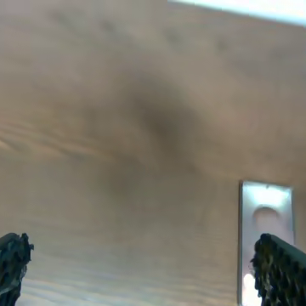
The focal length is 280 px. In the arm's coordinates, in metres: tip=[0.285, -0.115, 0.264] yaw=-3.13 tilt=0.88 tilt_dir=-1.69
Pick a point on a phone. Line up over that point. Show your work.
Phone: at (265, 212)
Spot straight below the gripper: (105, 267)
Gap right in the picture ≈ 0.228 m
Gap up in the picture ≈ 0.076 m
Picture right, in the arm's axes = (cos(yaw), sin(yaw)) = (cos(-3.13), sin(-3.13)) = (-1.000, -0.012)
Picture up, in the arm's axes = (-sin(yaw), cos(yaw)) = (0.012, -1.000)
Move = gap right · picture right + gap up · picture up = 0.228 · (-1.000, -0.012) + 0.076 · (0.012, -1.000) = (-0.227, -0.079) m
New position = tip + move = (0.285, -0.115) + (-0.227, -0.079) = (0.058, -0.194) m
Distance to move = √((-0.227)² + (-0.079)²) = 0.240 m
Lined up already (within 0.02 m)? 0.240 ≥ 0.02, so no
